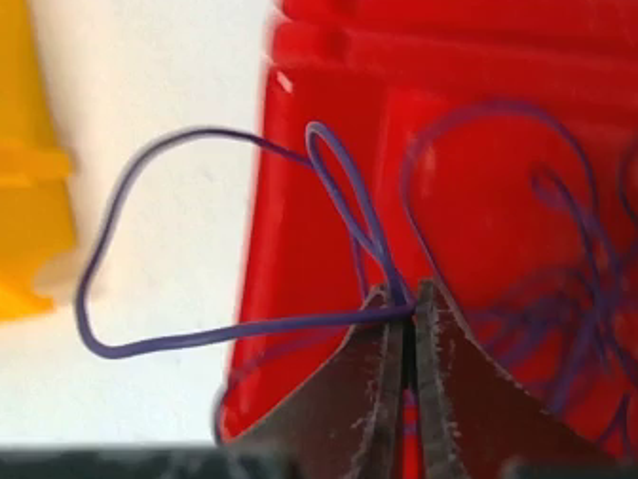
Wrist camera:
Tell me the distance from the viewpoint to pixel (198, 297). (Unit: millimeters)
Depth: 313 millimeters.

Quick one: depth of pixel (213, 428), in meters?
Depth: 0.31 meters.

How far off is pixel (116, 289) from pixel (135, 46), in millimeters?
Approximately 95 millimeters.

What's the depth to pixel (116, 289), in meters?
It's about 0.34 meters away.

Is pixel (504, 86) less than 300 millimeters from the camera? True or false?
true

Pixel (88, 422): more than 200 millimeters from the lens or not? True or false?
true

